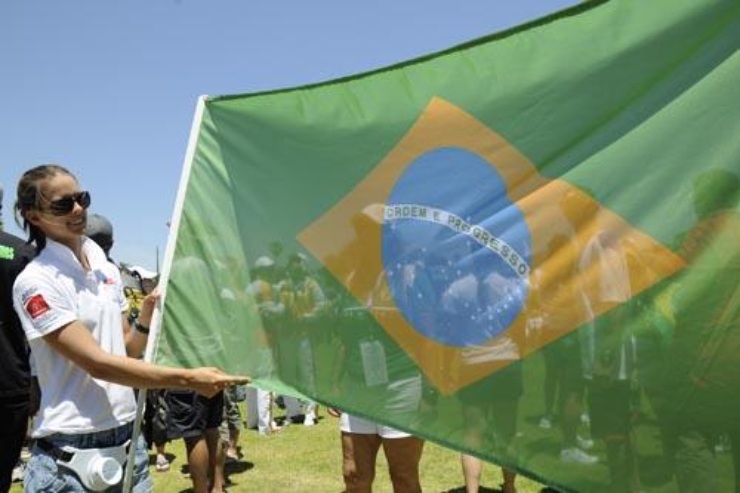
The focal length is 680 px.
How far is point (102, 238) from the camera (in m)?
4.820
